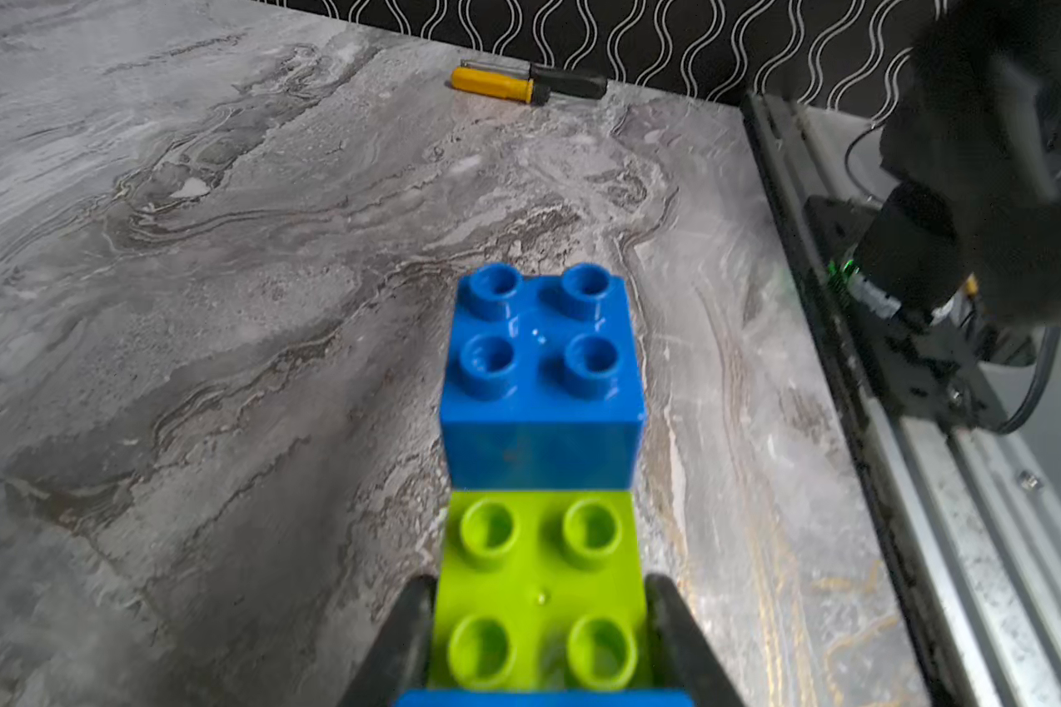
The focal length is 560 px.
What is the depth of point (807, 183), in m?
0.500
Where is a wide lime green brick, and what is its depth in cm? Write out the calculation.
Position in the image: (543, 593)
Opposite edges: (437, 590), (643, 590)
Apparent size = 643 - 437 = 206 px
Real size ≈ 3.0 cm
Depth = focal length * real size / apparent size = 560 * 3.0 / 206 = 8.2 cm
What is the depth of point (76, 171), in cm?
34.5
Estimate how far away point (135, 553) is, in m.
0.205
